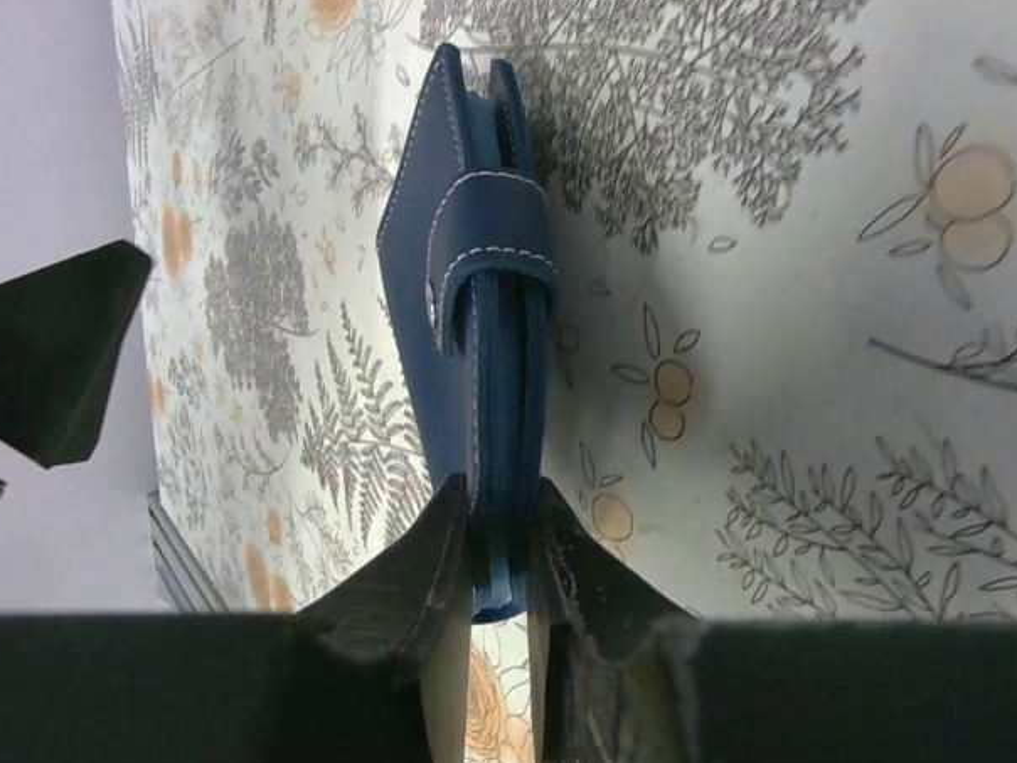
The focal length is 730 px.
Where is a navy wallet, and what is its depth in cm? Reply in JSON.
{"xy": [465, 268], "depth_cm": 13.2}
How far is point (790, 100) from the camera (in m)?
0.116
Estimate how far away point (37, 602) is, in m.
0.622
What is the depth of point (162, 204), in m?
0.461
